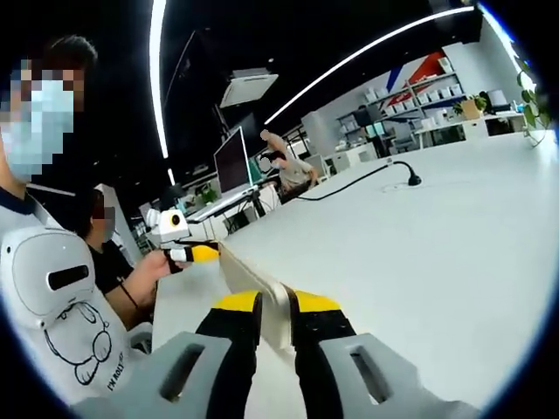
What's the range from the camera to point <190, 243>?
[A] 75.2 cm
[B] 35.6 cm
[B]
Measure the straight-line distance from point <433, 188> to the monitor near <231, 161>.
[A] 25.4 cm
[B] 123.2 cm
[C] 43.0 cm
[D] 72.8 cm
[D]
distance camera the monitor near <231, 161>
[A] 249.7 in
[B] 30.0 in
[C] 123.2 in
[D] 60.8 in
[B]
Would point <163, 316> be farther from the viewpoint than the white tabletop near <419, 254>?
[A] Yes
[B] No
[A]
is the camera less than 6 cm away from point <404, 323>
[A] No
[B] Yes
[A]
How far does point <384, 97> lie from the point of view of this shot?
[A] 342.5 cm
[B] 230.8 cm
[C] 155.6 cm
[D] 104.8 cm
[A]
